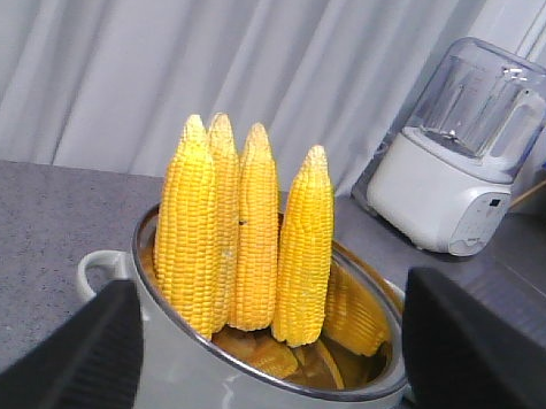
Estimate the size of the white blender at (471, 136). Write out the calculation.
Real size ≈ 35.7 cm
Edges: (412, 240), (517, 57)
Size in the image = √((517 − 412)² + (240 − 57)²) = 211 px
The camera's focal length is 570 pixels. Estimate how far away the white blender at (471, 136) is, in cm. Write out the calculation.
Distance from the camera = focal length × real size / size in the image = 570 × 35.7 / 211 = 96.4 cm
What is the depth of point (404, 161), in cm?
101.2
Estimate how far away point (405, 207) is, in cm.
100.7
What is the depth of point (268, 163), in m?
0.506
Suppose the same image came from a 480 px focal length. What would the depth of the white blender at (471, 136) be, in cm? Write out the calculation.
Distance from the camera = focal length × real size / size in the image = 480 × 35.7 / 211 = 81.2 cm
